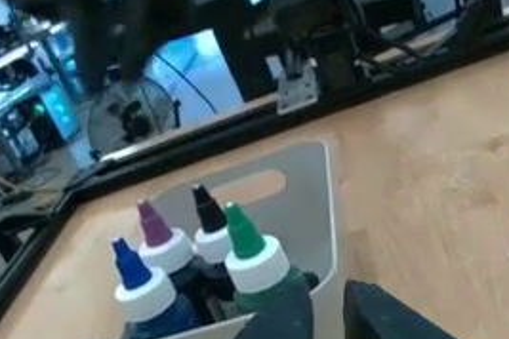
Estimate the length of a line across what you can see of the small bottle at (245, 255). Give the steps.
True span ≈ 2.6 cm
Edge pixels: (225, 263), (279, 244)
Span in pixels = sqrt((279 - 225)^2 + (263 - 244)^2) = 57 px
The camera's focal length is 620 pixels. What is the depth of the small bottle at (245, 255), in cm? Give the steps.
Distance = focal length * true span / span in pixels = 620 * 2.6 / 57 = 28.3 cm
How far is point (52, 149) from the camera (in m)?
4.717
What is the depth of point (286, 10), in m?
0.689
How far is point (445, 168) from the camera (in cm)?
50.4
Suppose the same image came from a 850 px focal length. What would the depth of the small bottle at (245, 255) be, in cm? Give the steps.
Distance = focal length * true span / span in pixels = 850 * 2.6 / 57 = 38.8 cm
